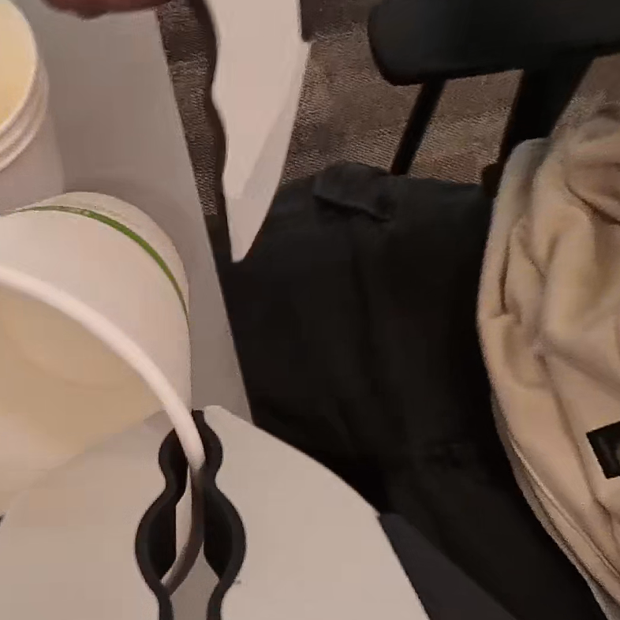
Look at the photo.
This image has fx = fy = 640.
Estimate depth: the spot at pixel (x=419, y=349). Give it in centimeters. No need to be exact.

53 centimeters

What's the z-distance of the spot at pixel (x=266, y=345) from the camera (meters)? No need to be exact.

0.54 meters

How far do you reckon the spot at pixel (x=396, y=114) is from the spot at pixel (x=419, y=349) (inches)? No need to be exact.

38 inches

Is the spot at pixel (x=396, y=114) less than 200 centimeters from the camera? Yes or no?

yes

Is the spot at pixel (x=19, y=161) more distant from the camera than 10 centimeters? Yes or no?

yes

